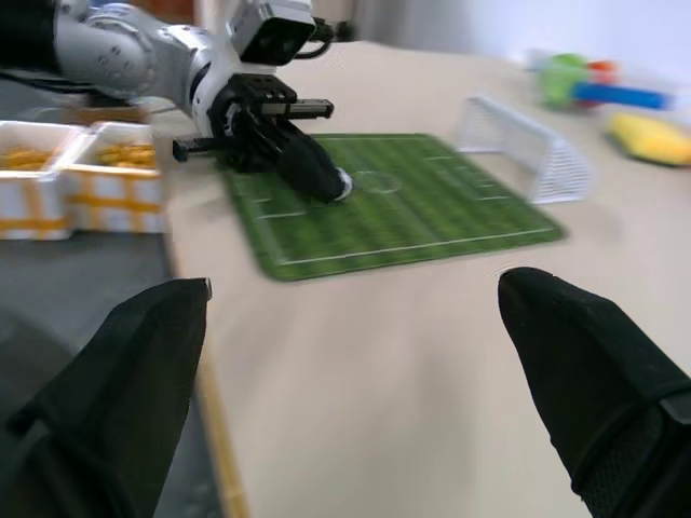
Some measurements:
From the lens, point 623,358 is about 2.5 in away.
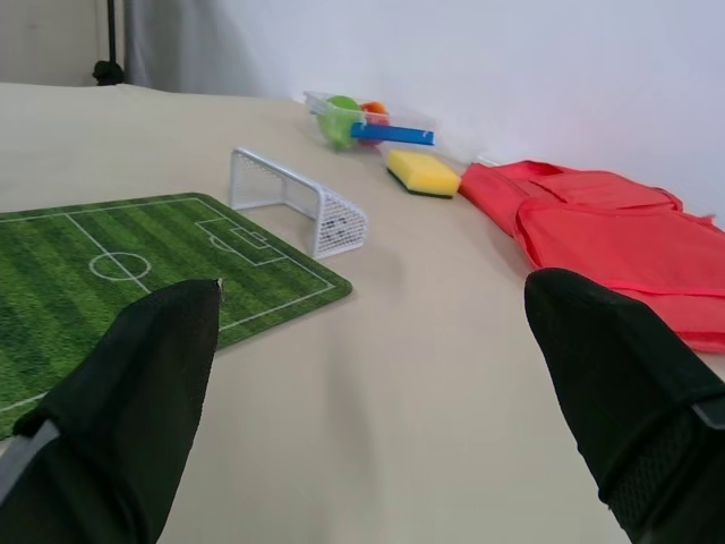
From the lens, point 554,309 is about 3.4 in away.
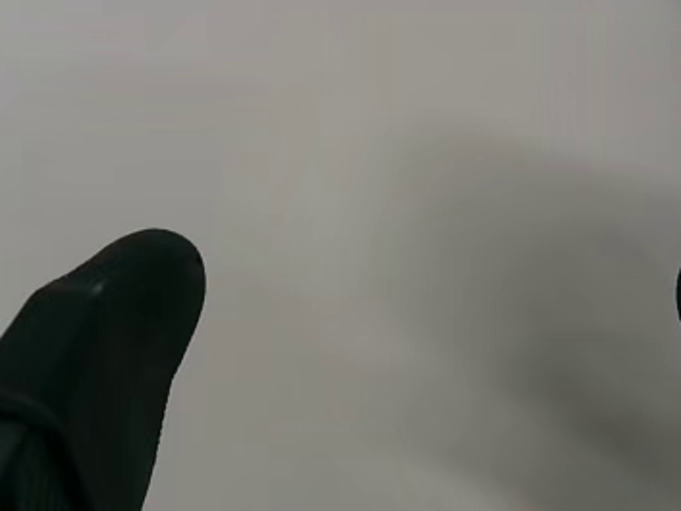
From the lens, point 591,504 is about 4.1 in away.
